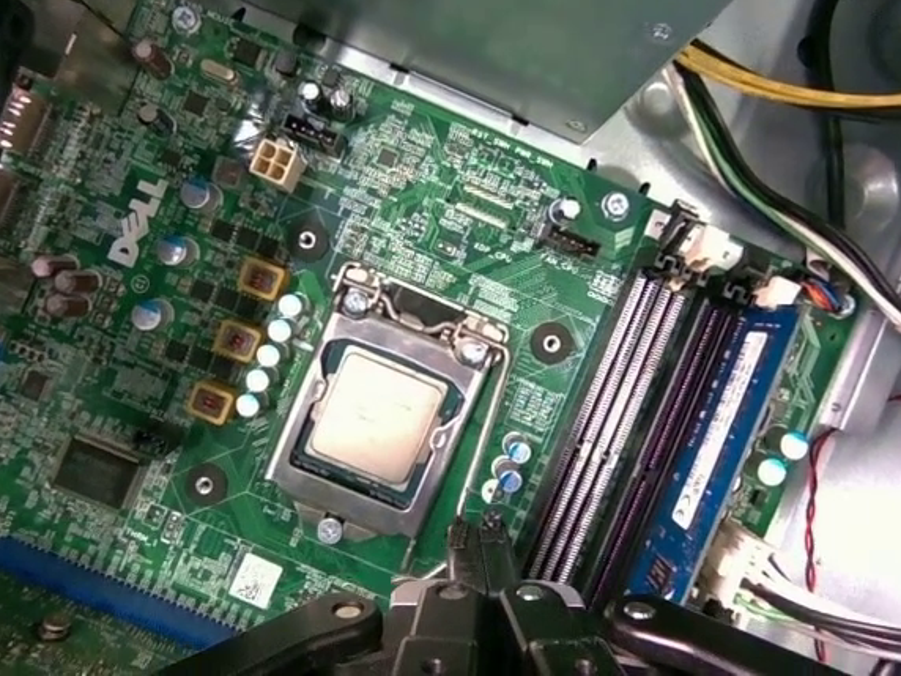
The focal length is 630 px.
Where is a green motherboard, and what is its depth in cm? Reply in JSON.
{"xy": [111, 454], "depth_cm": 17.3}
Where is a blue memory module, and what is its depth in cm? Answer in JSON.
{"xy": [709, 464], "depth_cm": 15.8}
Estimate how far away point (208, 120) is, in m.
0.176
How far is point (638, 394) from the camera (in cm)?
17.3
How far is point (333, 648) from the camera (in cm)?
9.3
